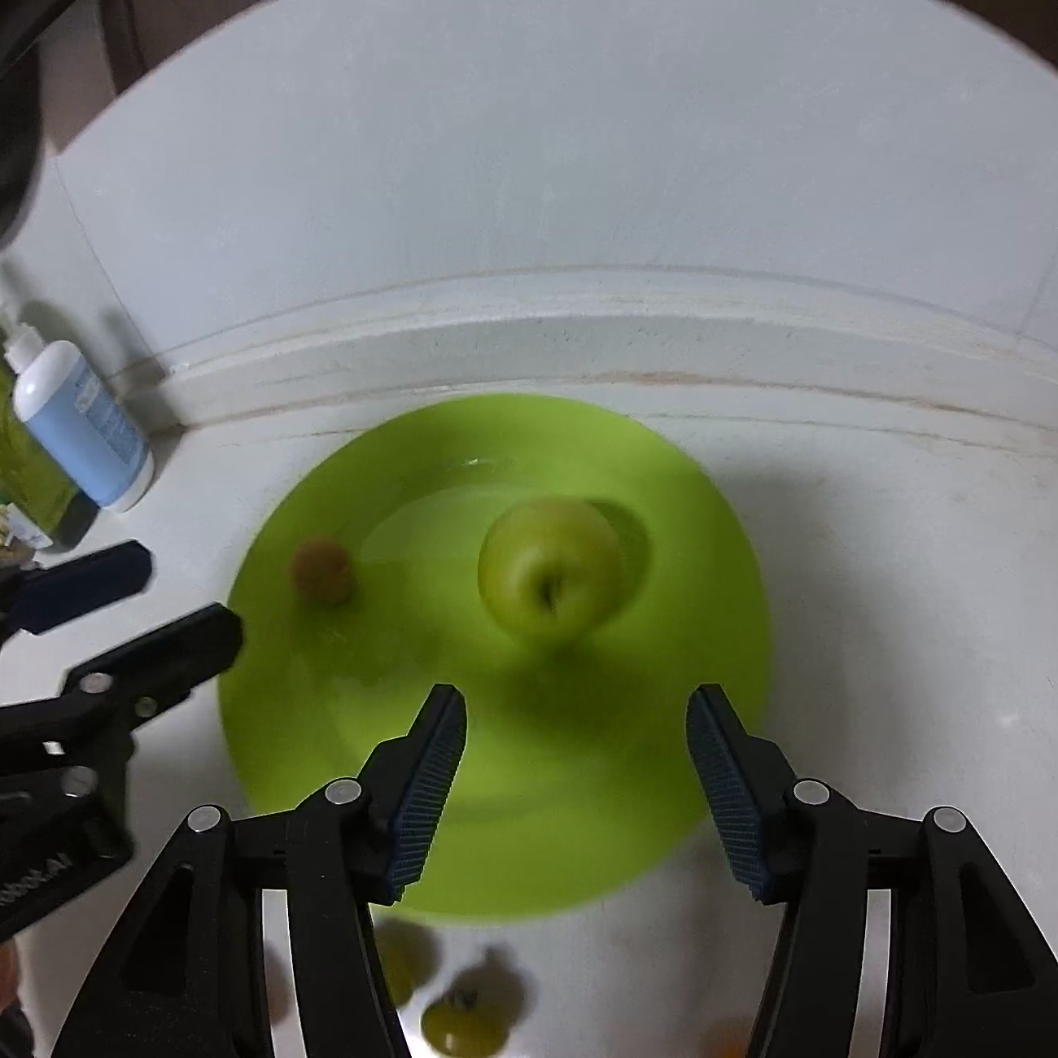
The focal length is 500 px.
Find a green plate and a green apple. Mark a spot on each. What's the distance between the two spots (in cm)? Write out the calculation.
Green plate: at (575, 788), depth ≈ 15.1 cm
Green apple: at (553, 556), depth ≈ 15.7 cm
Offset in the image plane ≈ 7.5 cm
Depth offset = 15.7 − 15.1 = 0.6 cm
Straight-line distance = √(offset in the image plane² + depth offset²) = √(7.5² + 0.6²) = 7.5 cm
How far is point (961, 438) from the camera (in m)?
0.237
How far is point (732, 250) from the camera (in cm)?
20.5
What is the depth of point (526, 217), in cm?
19.7
